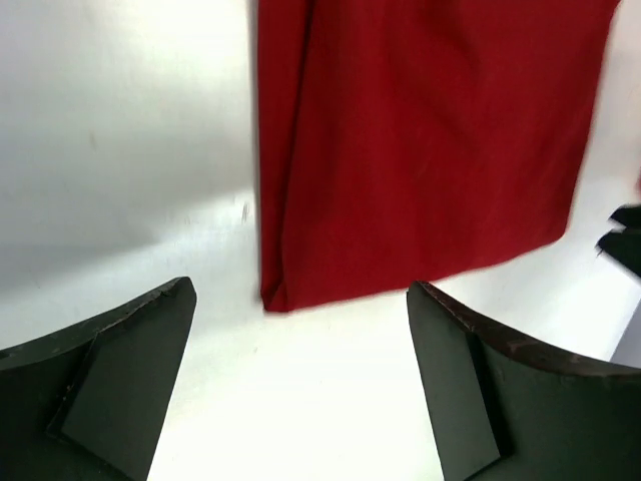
Query: Depth order question: does the spot at pixel <362, 271> come after the spot at pixel <463, 259> going away from the camera? Return a boolean.
Result: false
Query: Depth order question: does the spot at pixel <105, 273> come after the spot at pixel <246, 408> going away from the camera? Return a boolean.
Result: false
Query: Depth order question: does the spot at pixel <303, 162> come after the spot at pixel <348, 334> going away from the camera? Return a boolean.
Result: false
